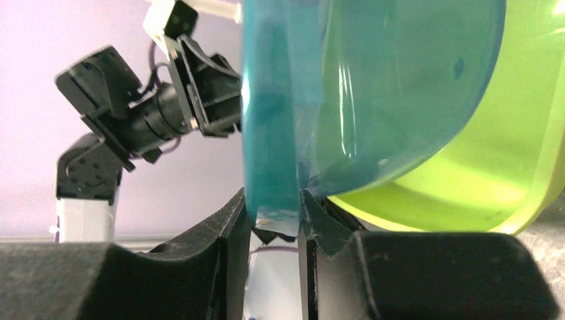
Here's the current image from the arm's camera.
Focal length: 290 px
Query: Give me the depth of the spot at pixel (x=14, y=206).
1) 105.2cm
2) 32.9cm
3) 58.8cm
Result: 3
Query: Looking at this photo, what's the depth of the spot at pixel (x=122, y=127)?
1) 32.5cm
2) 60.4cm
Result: 1
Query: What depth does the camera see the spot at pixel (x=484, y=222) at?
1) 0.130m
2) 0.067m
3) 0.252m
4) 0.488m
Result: 3
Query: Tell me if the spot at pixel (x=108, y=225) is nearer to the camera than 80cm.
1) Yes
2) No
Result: 1
